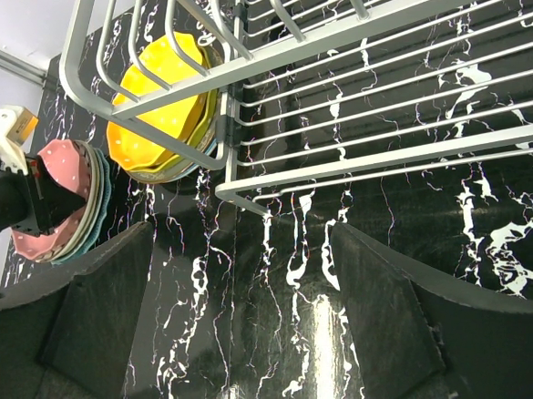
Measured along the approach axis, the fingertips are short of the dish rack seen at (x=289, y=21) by 69mm.
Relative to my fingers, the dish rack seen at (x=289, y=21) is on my right.
